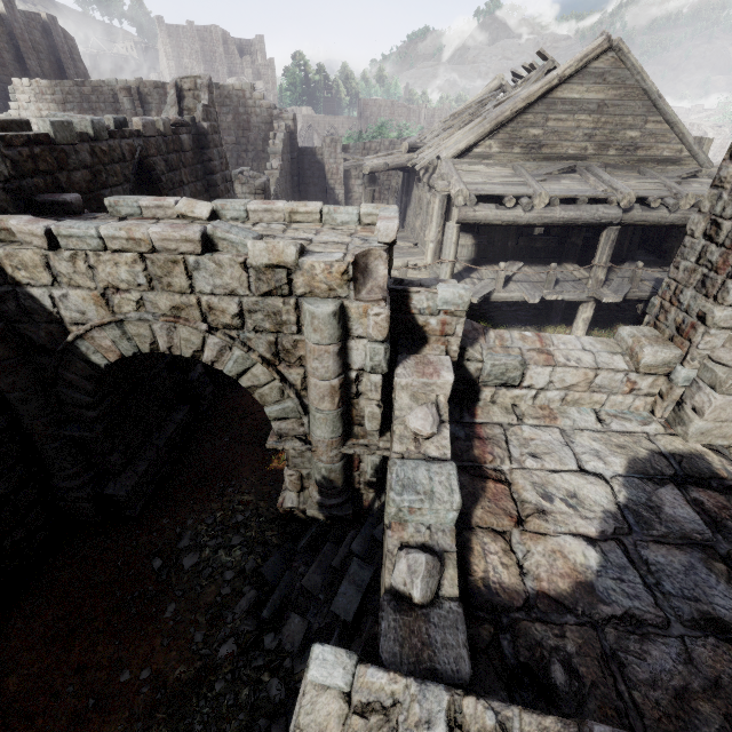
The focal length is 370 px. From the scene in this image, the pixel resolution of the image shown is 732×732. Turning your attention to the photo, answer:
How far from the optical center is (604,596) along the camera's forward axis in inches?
148

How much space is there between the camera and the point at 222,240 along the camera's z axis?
4203 mm

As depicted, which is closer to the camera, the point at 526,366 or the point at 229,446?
the point at 526,366

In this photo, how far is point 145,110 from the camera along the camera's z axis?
23781 millimetres

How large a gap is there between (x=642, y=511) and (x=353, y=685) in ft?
13.7

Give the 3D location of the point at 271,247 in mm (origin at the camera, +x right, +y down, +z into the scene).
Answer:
(-1049, -1316, 4070)

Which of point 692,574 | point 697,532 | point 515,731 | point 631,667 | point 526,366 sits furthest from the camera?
point 526,366

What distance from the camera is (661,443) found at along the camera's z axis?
5617mm

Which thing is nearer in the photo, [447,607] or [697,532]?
[447,607]

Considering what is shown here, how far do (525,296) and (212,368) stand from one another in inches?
362

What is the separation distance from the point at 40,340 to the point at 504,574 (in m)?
6.53

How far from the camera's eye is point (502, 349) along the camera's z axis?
6133mm

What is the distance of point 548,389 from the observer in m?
6.16

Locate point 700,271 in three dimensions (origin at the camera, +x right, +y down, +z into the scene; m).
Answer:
(4.88, -1.38, 5.34)

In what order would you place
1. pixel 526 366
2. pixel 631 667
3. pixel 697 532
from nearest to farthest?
pixel 631 667 < pixel 697 532 < pixel 526 366

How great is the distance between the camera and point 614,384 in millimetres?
6012

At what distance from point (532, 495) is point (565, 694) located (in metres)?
2.05

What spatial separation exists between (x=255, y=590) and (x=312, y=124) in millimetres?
76642

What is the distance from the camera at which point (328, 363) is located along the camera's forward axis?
459 cm

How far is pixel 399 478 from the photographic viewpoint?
4.01 metres

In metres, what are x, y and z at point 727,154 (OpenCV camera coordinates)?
(4.96, -2.89, 5.02)

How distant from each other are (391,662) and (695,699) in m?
2.59

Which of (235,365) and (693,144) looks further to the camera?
(693,144)
